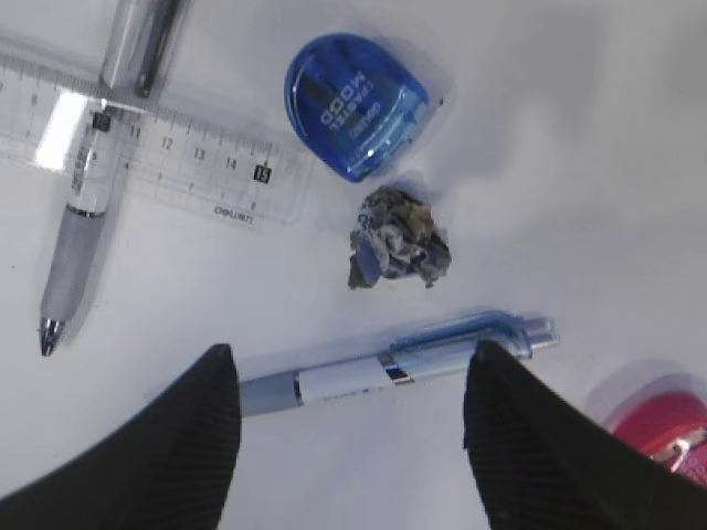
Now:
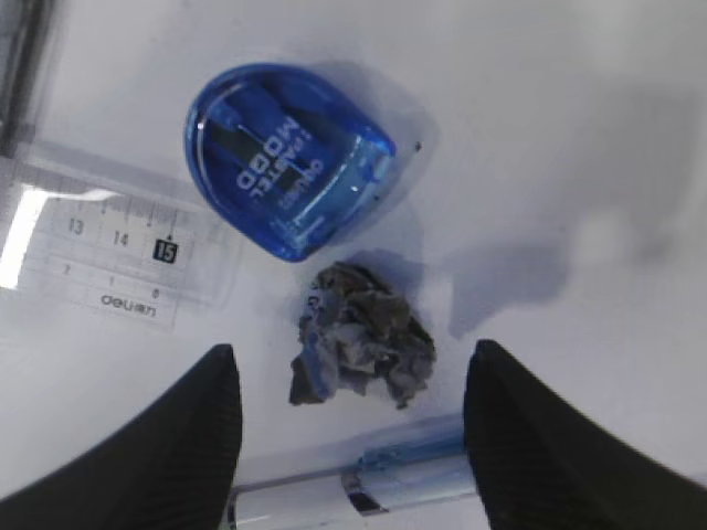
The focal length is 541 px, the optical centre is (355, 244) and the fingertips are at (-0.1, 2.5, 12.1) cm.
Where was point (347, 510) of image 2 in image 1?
[383, 380]
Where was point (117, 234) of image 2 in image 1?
[228, 160]
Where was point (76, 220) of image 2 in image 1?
[200, 149]
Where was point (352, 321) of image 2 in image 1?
[395, 225]
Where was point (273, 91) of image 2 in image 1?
[346, 54]
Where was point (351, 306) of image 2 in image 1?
[393, 216]
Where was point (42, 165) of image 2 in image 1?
[175, 107]
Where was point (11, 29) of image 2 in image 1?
[155, 6]
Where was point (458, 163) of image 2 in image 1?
[471, 114]
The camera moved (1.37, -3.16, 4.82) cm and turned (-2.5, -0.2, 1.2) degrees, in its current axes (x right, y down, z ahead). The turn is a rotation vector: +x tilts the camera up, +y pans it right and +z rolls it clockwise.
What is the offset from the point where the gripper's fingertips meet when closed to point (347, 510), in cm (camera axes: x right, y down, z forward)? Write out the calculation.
Match in image 1: (383, 380)
Lens distortion: small
With the camera's turn undone = (383, 380) rotated by (2.5, 0.2, -1.2) degrees = (387, 355)
Parallax in y = 355 - 510 = -155 px
Pixels from centre = 355 - 244 = 111 px
Depth = (focal length * move down - pixels from centre * move ahead) / parallax = (541 * (-3.16) - 111 * 4.82) / (-155) = (-1709.56 - 535.02) / (-155) = -2244.58 / (-155) = 14.5 cm
Right of the camera = (x - centre x) * depth / focal length = (347 - 355) * 14.5 / 541 = -0.2 cm
Down from the camera = (y - centre y) * depth / focal length = (510 - 244) * 14.5 / 541 = 7.1 cm
Offset = (right, down, depth) - fingertips = (-0.2, 7.1, 14.5) - (-0.1, 2.5, 12.1) = (-0.1, 4.6, 2.4) cm
Between the fingers? no
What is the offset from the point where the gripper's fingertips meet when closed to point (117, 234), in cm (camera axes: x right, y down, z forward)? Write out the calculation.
Match in image 1: (228, 160)
Lens distortion: small
With the camera's turn undone = (228, 160) rotated by (2.5, 0.2, -1.2) degrees = (227, 138)
Parallax in x = 227 - 117 = 110 px
Pixels from centre = 227 - 355 = -128 px
Depth = (focal length * move right - pixels from centre * move ahead) / parallax = (541 * 1.37 - (-128) * 4.82) / 110 = (741.17 - (-616.96)) / 110 = 1358.13 / 110 = 12.3 cm
Right of the camera = (x - centre x) * depth / focal length = (117 - 355) * 12.3 / 541 = -5.4 cm
Down from the camera = (y - centre y) * depth / focal length = (234 - 244) * 12.3 / 541 = -0.2 cm
Offset = (right, down, depth) - fingertips = (-5.4, -0.2, 12.3) - (-0.1, 2.5, 12.1) = (-5.3, -2.7, 0.2) cm
Between the fingers? no
